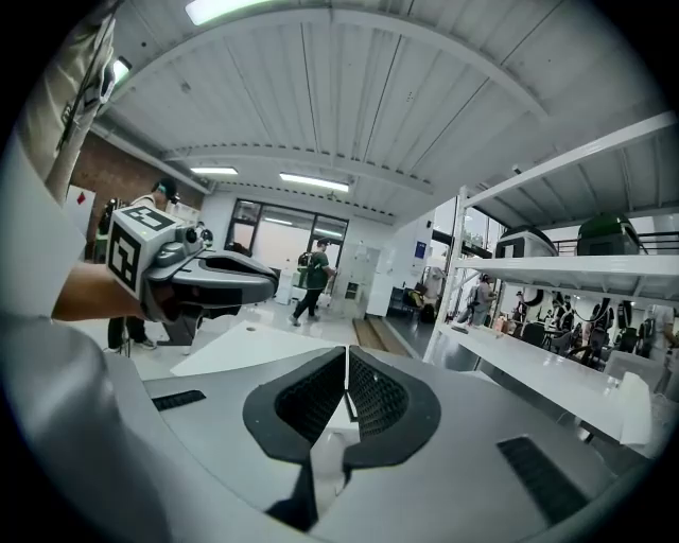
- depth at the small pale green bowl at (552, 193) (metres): No small pale green bowl visible
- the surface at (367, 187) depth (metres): 3.16
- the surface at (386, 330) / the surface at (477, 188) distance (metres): 5.21
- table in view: Yes
